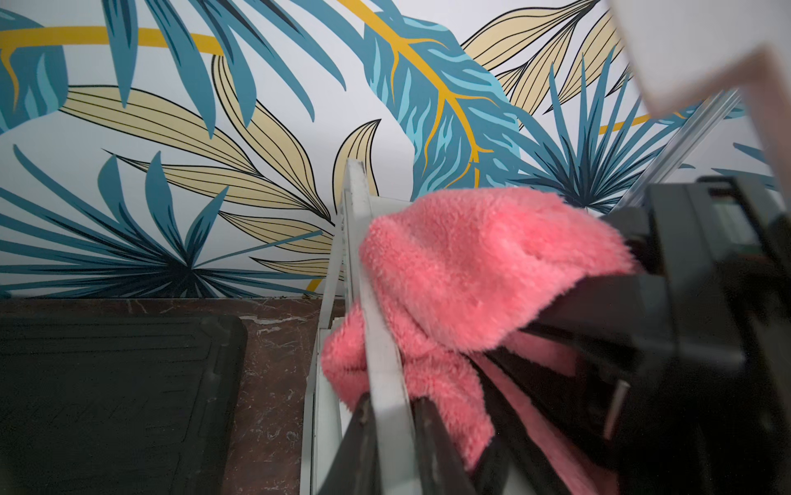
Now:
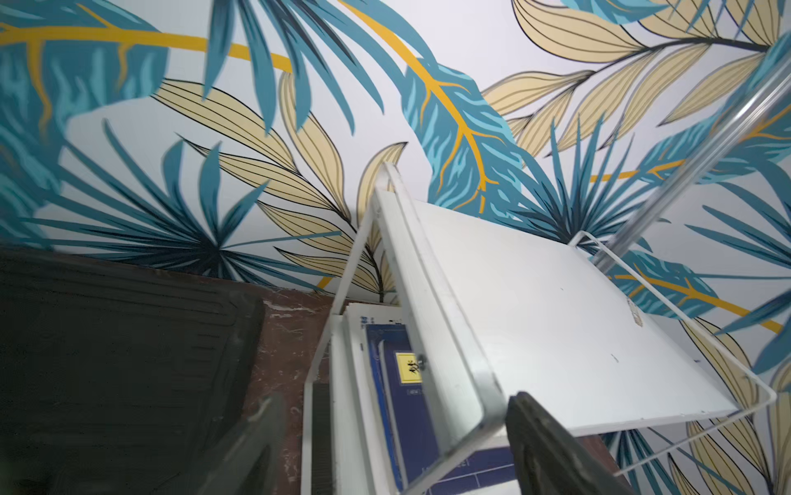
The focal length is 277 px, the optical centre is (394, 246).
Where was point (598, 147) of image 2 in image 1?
[608, 92]
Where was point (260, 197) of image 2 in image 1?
[221, 207]
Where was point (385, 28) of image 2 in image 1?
out of view
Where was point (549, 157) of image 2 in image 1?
[550, 112]
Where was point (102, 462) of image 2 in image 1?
out of view
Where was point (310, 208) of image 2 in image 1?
[280, 210]
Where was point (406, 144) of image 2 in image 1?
[378, 121]
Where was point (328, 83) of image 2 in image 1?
[271, 62]
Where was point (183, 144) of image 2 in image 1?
[116, 161]
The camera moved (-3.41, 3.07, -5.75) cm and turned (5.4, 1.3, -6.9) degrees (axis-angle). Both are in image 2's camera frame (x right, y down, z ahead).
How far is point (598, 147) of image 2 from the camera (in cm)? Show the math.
Same point in image 1: (608, 92)
Lens distortion: small, but non-square pixels can throw off triangulation
Depth ≈ 56.1 cm
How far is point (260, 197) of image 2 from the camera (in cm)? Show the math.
Same point in image 1: (221, 207)
Lens distortion: small
Corrected for the turn = (221, 207) rotated by (-5.4, -1.3, 6.9) degrees = (219, 212)
Disparity in x = 219 - 260 = -41 px
Pixels from centre = 219 - 394 = -175 px
Depth = (focal length · move right - pixels from centre · move ahead) / disparity = (277 · (-3.41) - (-175) · (-5.75)) / (-41) = (-944.57 - 1006.25) / (-41) = -1950.82 / (-41) = 47.6 cm
